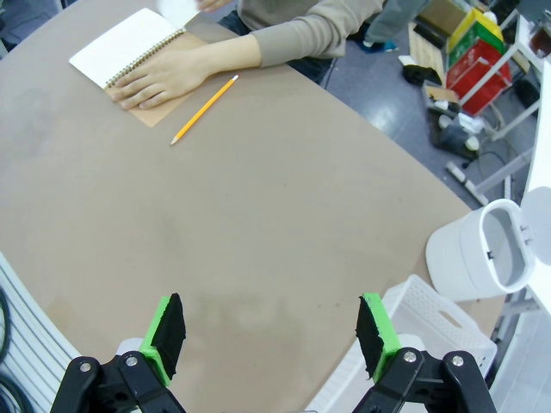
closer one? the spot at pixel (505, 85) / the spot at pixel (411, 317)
spot at pixel (411, 317)
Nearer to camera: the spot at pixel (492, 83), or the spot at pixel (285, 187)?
spot at pixel (285, 187)
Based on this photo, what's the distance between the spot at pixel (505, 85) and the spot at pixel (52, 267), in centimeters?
230.3
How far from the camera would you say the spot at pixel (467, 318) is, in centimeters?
37.9
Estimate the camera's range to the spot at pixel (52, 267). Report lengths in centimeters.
37.4
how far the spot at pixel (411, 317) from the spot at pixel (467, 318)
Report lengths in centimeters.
9.1
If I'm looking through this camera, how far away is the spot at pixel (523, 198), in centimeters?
36.2
